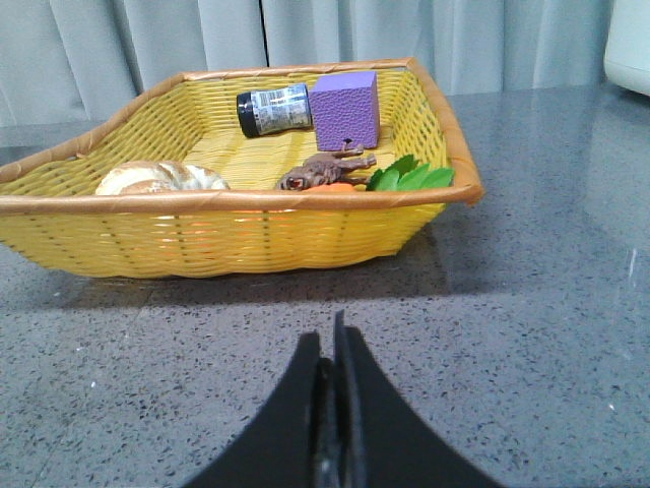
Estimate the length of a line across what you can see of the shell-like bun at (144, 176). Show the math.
Physical size ≈ 8.1 cm
Endpoints: (103, 179), (215, 173)
Size in pixels = √((215 − 103)² + (179 − 173)²) = 112 px
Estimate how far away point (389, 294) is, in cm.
28.5
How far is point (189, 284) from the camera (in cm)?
31.2
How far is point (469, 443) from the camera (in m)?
0.192
